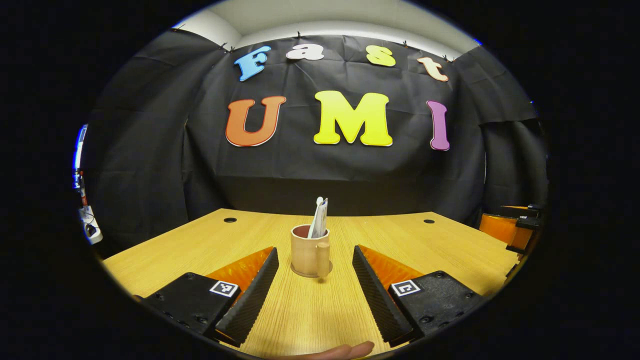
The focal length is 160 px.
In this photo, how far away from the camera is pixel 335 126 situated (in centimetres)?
62.1

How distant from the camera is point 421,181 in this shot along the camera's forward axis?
0.63 metres

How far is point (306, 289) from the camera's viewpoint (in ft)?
0.69

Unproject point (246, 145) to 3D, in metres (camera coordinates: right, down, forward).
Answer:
(-0.299, -0.182, 0.607)

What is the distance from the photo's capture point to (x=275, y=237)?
40.9 centimetres

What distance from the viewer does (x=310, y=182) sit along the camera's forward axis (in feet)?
2.06

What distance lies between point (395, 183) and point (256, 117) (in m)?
0.69

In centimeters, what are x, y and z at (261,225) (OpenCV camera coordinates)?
(-19.0, 15.7, 49.3)

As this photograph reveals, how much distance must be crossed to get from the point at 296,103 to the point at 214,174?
50.5cm

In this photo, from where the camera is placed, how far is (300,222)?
1.805ft

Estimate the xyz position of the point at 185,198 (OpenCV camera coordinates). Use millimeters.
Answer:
(-628, 80, 559)

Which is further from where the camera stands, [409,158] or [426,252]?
[409,158]

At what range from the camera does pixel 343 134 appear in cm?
62.3

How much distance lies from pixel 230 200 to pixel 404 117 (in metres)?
0.90

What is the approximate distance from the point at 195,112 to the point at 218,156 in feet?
1.07

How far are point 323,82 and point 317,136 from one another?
32.0 centimetres

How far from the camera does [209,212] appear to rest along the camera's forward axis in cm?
61.0

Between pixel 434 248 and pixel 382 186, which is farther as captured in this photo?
pixel 382 186

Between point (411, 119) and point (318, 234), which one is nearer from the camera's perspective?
point (318, 234)

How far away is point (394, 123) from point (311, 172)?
0.46 meters

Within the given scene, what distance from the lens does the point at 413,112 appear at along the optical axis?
59.9 cm
